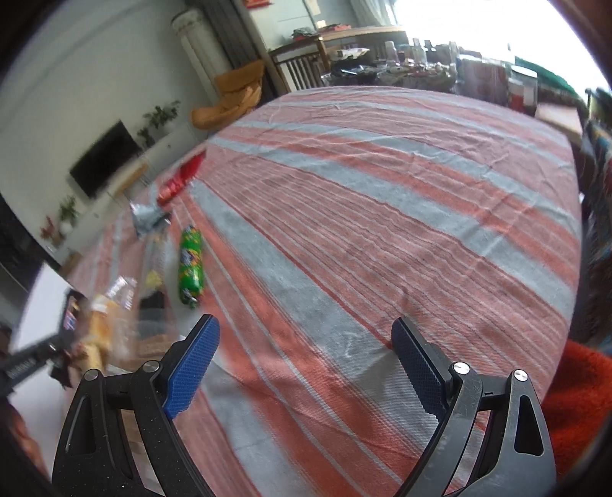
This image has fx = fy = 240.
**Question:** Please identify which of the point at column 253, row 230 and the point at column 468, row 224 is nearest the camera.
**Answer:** the point at column 468, row 224

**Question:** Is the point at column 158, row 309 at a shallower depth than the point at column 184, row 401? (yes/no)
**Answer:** no

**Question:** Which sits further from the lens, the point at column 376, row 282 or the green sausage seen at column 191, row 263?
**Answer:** the green sausage seen at column 191, row 263

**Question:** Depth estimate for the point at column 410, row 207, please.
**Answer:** approximately 16.6 cm

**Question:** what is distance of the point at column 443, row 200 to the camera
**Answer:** approximately 15.8 cm

